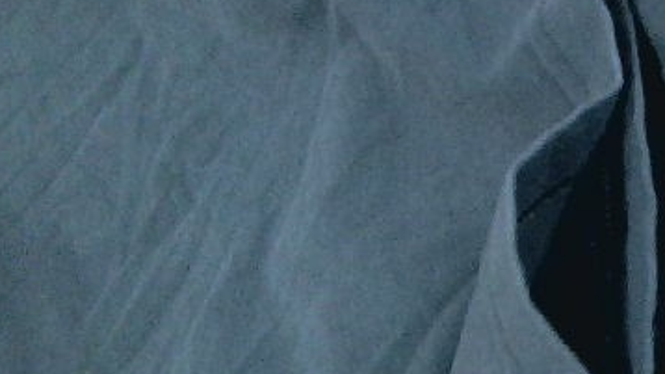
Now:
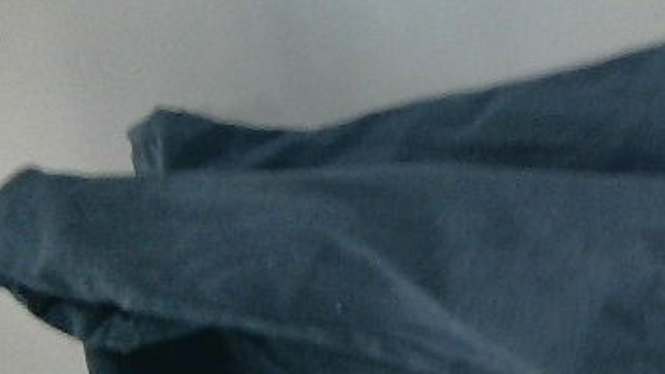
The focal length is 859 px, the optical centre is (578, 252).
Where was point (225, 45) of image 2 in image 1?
out of view
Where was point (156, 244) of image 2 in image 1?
out of view
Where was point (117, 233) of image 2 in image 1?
out of view
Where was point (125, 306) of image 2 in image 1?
out of view
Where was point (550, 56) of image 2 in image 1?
out of view
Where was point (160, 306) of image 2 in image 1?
out of view
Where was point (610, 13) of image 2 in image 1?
out of view
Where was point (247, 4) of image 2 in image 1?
out of view
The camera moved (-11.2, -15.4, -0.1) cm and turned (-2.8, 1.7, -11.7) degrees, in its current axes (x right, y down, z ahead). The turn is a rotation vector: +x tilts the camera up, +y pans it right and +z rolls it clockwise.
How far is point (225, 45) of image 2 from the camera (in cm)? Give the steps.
Same point in image 1: out of view, so can't triangulate
Depth ~ 40.0 cm
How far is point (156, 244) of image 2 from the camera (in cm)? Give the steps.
Same point in image 1: out of view, so can't triangulate
Depth ~ 34.1 cm
